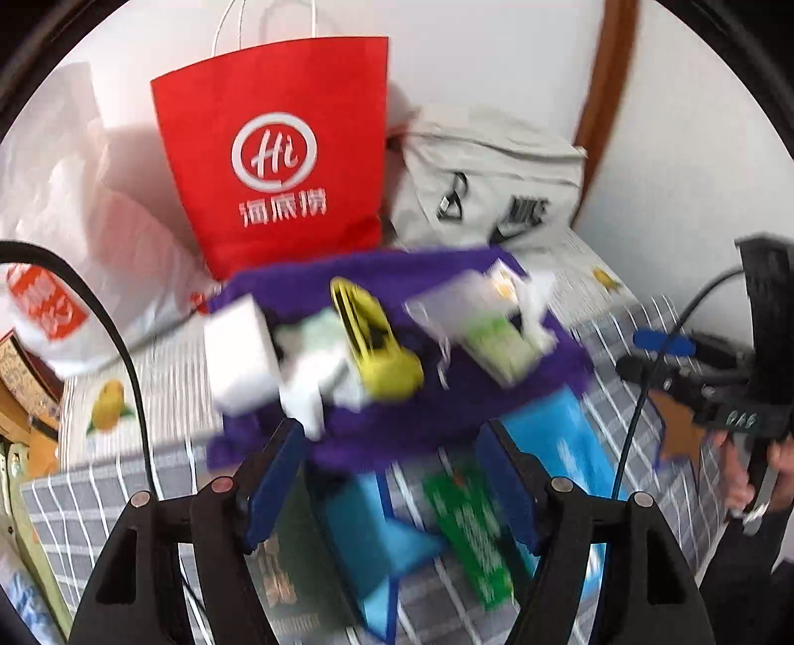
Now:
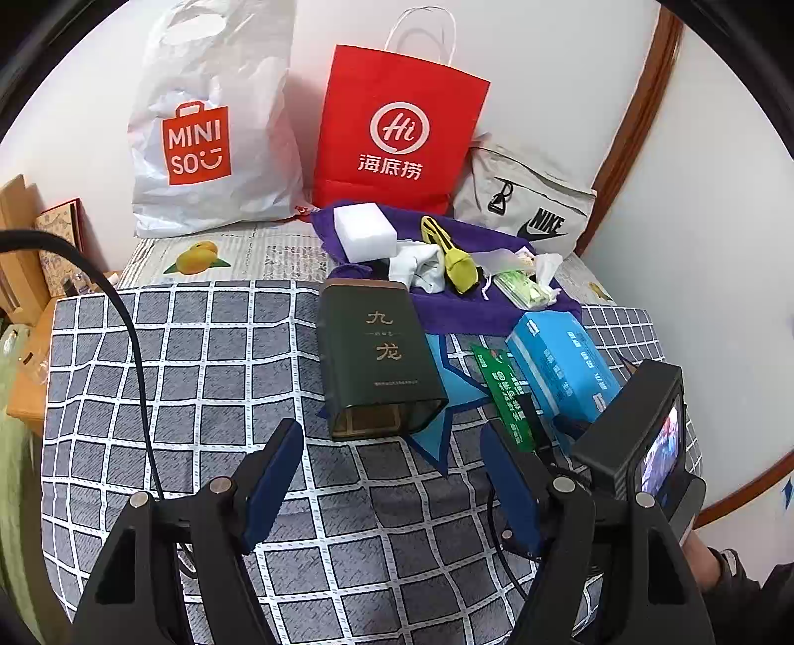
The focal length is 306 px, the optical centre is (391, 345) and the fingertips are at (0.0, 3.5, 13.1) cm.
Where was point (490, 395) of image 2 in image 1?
[450, 547]
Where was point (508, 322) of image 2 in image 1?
[479, 414]
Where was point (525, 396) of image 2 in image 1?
[500, 530]
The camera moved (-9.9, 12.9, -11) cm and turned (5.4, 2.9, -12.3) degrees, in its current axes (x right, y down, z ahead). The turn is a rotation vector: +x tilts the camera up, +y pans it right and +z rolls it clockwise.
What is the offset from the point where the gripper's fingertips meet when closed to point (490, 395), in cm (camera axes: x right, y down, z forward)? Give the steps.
Same point in image 1: (450, 547)
Lens distortion: too large to triangulate
Depth: about 29.6 cm
Right of the camera: about 10.0 cm
Down from the camera: about 5.2 cm
Offset = (right, down, depth) - fingertips = (10.0, 5.2, 29.6) - (0.0, 3.5, 13.1) = (10.0, 1.7, 16.5) cm
Between the fingers? no
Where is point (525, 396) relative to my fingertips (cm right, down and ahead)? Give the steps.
Same point in image 1: (500, 530)
Lens distortion: too large to triangulate
Depth: about 29.7 cm
Right of the camera: about 14.1 cm
Down from the camera: about 5.4 cm
Offset = (right, down, depth) - fingertips = (14.1, 5.4, 29.7) - (0.0, 3.5, 13.1) = (14.1, 1.9, 16.6) cm
Between the fingers? no
